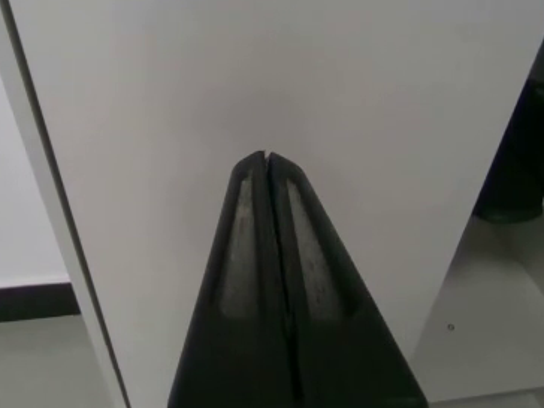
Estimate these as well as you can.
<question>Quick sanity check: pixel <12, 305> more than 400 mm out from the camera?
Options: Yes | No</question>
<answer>Yes</answer>
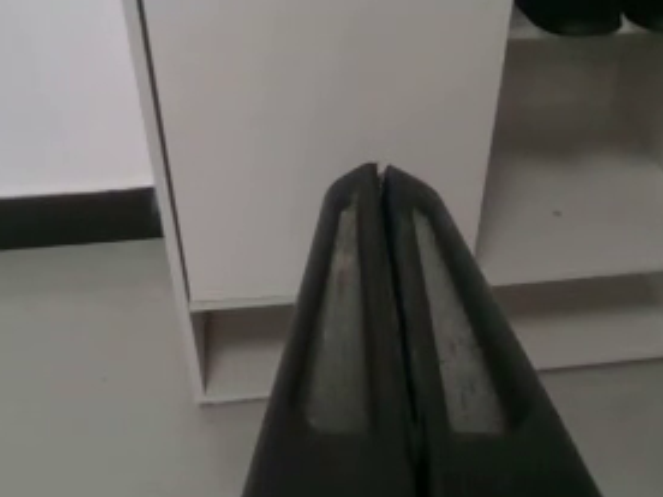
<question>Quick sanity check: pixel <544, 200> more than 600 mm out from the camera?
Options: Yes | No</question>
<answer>Yes</answer>
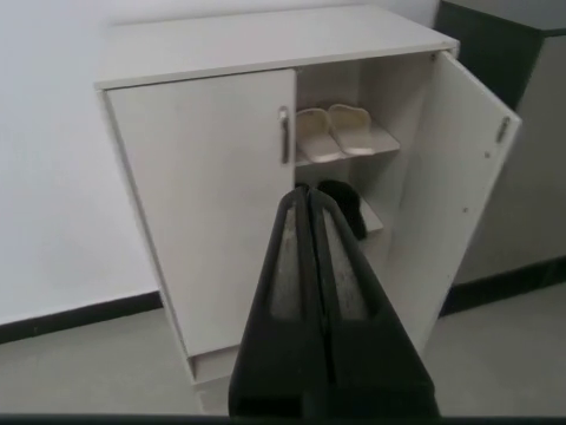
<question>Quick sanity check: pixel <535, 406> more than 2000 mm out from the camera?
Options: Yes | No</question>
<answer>No</answer>
